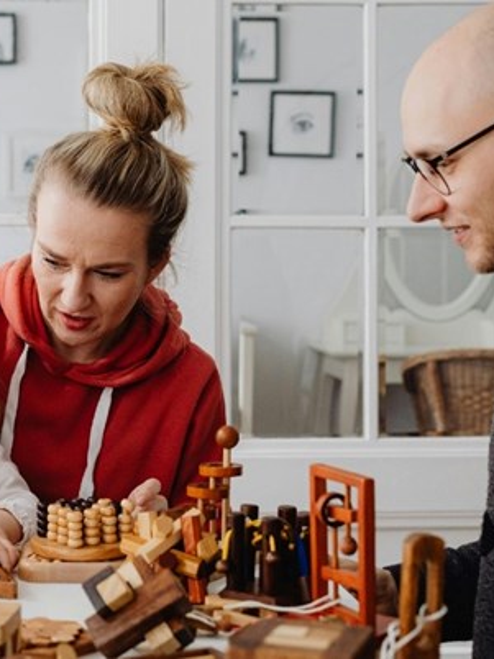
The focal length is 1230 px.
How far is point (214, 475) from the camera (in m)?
1.314
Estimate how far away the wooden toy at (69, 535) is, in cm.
138.4
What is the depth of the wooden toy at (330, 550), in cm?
115.1
